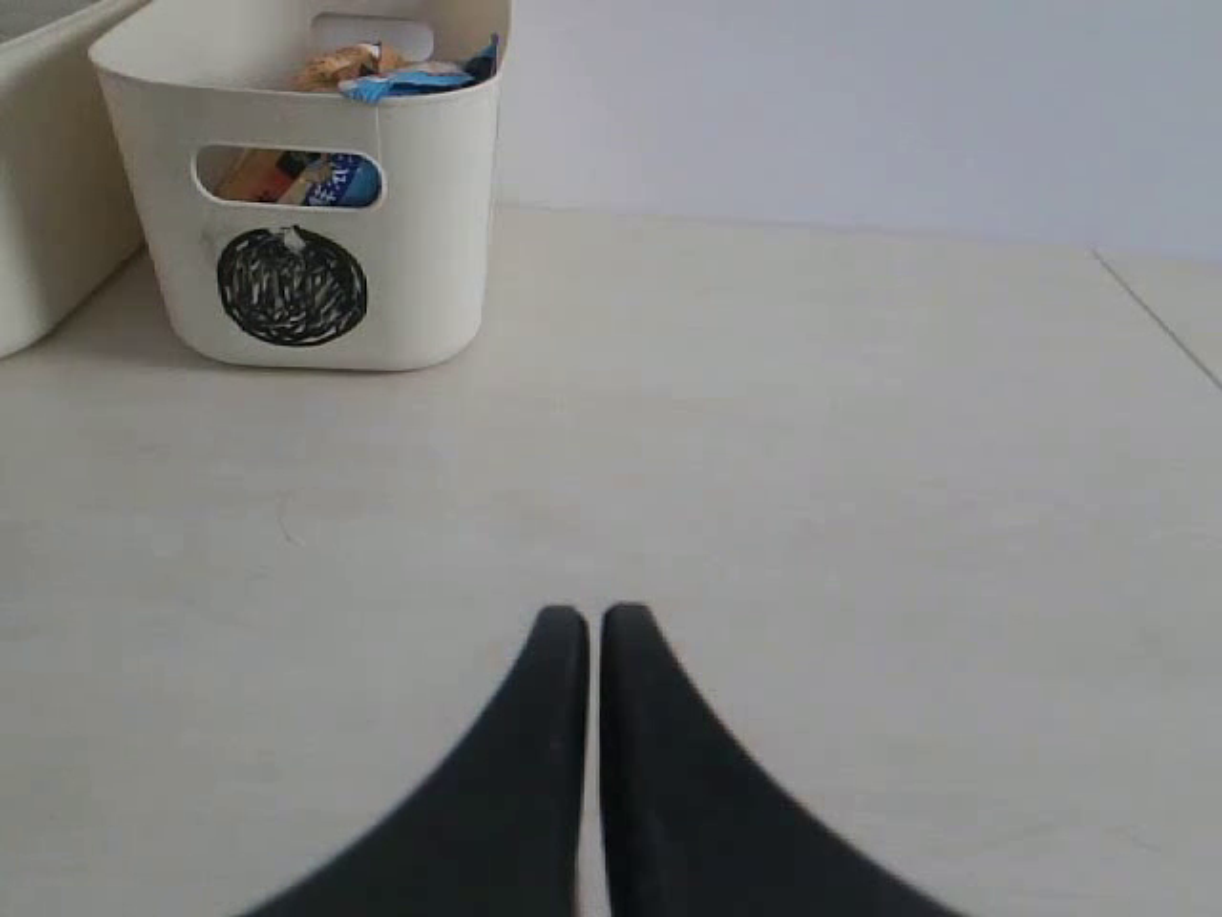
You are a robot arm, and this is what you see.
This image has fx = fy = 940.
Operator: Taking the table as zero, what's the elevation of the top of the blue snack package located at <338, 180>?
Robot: ~11.4 cm
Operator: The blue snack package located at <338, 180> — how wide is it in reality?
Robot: ~2.2 cm
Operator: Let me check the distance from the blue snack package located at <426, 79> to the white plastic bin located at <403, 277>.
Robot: ~8.8 cm
